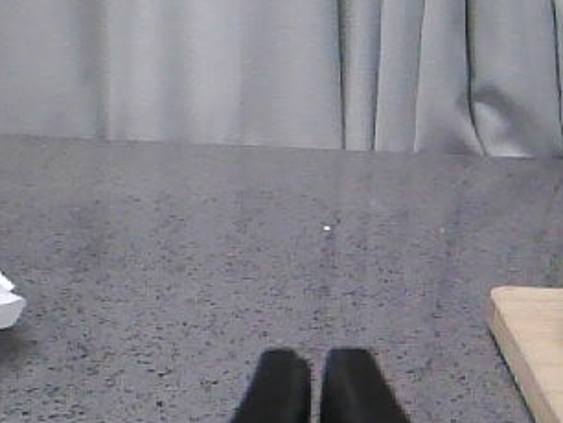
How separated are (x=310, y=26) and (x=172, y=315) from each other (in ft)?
1.17

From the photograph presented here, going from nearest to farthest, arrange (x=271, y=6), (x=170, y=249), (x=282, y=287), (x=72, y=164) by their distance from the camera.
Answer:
(x=282, y=287) → (x=170, y=249) → (x=72, y=164) → (x=271, y=6)

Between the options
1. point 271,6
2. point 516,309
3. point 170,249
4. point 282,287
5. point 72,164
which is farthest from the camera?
point 271,6

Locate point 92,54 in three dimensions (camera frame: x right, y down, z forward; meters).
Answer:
(-0.153, -0.128, 0.736)

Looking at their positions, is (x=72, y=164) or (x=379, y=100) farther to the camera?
(x=379, y=100)

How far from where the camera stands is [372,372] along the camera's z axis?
0.352ft

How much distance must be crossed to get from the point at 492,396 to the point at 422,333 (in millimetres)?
60

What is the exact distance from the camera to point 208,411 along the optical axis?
352 millimetres

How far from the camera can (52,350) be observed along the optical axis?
39.8 centimetres

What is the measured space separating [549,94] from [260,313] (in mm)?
389

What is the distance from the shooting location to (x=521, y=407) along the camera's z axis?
1.186 feet

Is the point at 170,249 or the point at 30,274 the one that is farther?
the point at 170,249

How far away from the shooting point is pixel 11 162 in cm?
67.1

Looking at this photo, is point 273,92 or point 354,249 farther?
point 273,92

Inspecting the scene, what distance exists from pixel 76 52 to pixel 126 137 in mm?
80

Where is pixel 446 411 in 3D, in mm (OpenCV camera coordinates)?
(64, 77, 357)

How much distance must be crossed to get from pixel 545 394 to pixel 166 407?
0.466 feet

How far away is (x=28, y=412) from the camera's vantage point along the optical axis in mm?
349

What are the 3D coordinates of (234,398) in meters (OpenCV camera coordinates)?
(-0.018, 0.073, 0.362)

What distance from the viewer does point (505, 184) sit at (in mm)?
667

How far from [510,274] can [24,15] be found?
44.1cm

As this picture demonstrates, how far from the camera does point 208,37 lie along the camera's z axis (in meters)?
0.73

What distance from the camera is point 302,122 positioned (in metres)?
0.75
